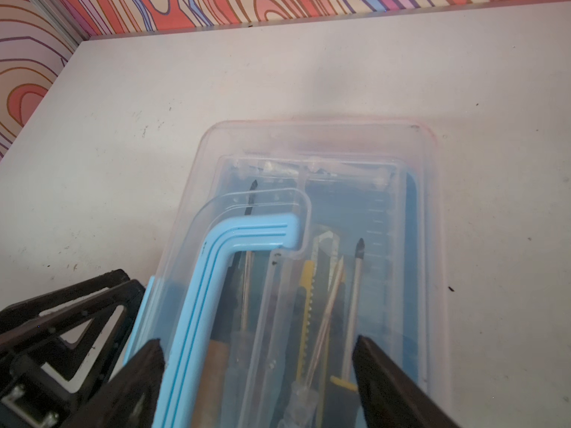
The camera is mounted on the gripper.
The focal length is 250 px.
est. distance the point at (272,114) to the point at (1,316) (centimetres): 31.1
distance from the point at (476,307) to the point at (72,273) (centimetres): 42.2
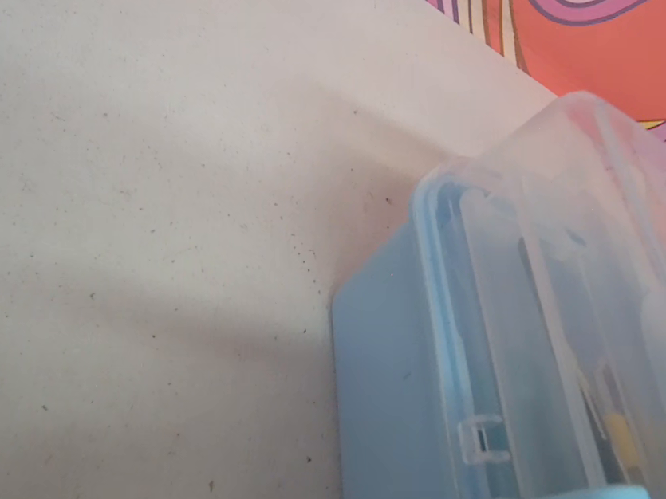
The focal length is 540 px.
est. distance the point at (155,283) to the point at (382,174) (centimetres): 14.2
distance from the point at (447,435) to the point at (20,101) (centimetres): 17.9
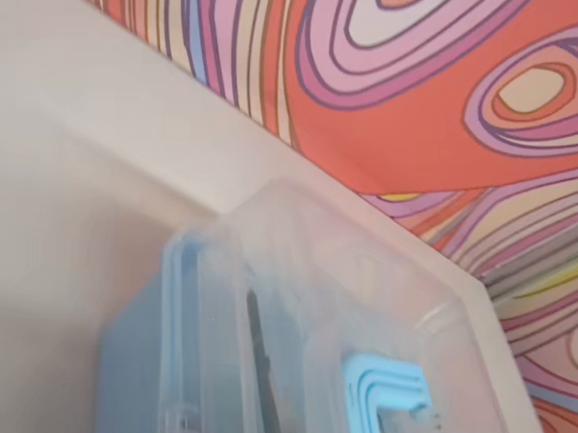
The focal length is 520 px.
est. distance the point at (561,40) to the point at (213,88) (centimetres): 33.9
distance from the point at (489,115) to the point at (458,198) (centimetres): 11.5
